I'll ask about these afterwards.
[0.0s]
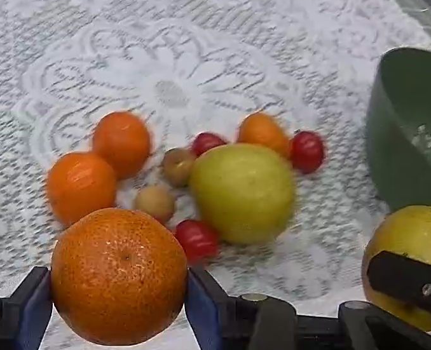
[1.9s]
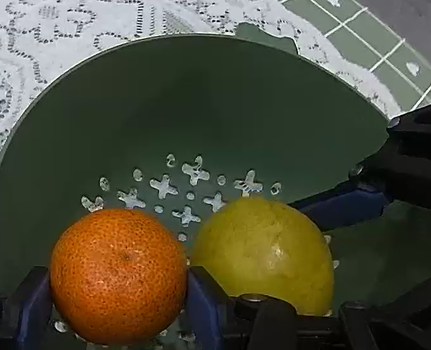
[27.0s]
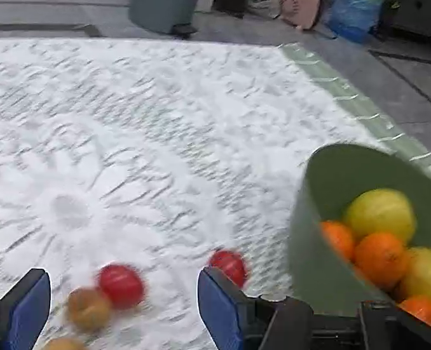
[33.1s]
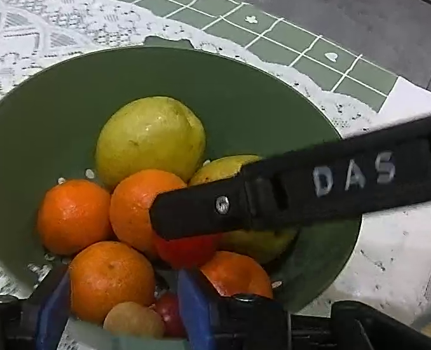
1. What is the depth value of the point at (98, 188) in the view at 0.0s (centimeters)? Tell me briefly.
Looks like 27.2 cm.
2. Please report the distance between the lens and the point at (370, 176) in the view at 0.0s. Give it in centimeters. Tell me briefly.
Somewhere near 37.1 cm.
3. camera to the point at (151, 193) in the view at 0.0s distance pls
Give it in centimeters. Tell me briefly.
30.0 cm.
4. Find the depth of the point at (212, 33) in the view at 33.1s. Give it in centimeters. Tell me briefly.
It's roughly 48.3 cm from the lens.
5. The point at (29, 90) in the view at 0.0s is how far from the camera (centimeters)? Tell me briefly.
It's 37.0 cm away.
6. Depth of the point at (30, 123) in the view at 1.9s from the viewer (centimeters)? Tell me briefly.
It's 17.3 cm away.
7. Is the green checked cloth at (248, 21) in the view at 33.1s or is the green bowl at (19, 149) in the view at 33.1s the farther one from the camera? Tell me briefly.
The green checked cloth is further.
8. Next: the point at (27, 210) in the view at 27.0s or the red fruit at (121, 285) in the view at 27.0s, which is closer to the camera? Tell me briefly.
That would be the red fruit at (121, 285) in the view at 27.0s.
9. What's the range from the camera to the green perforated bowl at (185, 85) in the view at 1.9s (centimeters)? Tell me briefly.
It's roughly 23.7 cm from the lens.
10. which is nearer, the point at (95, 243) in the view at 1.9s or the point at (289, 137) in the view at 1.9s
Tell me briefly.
The point at (95, 243) in the view at 1.9s.
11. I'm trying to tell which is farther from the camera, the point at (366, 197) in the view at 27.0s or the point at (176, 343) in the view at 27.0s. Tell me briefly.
The more distant is the point at (366, 197) in the view at 27.0s.
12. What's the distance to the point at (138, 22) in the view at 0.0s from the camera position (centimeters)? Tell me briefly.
Roughly 47.4 cm from the viewpoint.
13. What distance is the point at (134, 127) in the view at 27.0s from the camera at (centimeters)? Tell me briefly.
I'd say 46.4 cm.
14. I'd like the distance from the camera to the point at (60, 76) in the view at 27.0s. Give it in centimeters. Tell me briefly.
Maybe 49.2 cm.
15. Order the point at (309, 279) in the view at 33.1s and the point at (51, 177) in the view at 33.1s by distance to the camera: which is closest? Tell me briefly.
I'd say the point at (309, 279) in the view at 33.1s.
